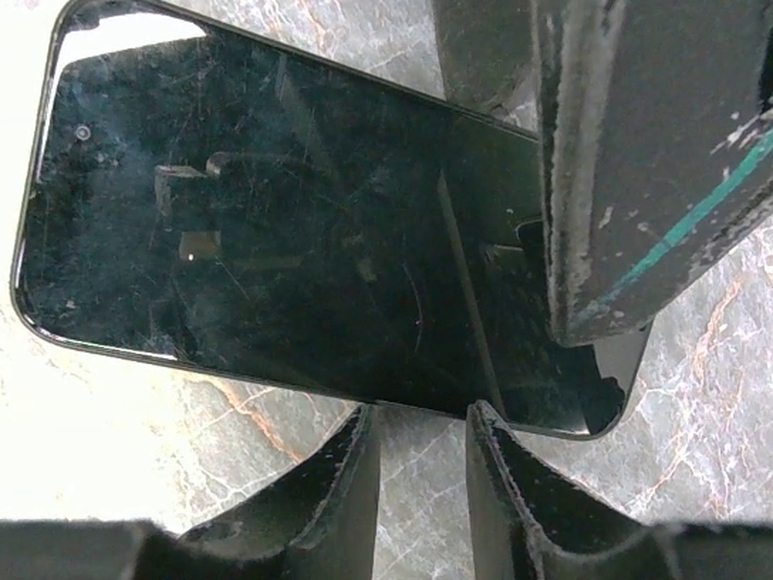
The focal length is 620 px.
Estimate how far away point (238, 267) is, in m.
0.130
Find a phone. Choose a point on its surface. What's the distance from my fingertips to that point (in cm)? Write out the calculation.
Where the fingertips would meet: at (422, 412), depth ~ 15.0 cm
Phone: at (283, 231), depth ~ 13.2 cm
Forward = object depth - fingertip depth = 13.2 - 15.0 = -1.8 cm
Right of the fingertips ~ -3.0 cm
Down from the fingertips ~ -4.1 cm
Total distance = sqrt(forward**2 + right**2 + down**2) = sqrt((-1.8)**2 + (-3.0)**2 + (-4.1)**2) = 5.4 cm
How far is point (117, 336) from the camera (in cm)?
12.6
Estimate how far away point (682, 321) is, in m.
0.175
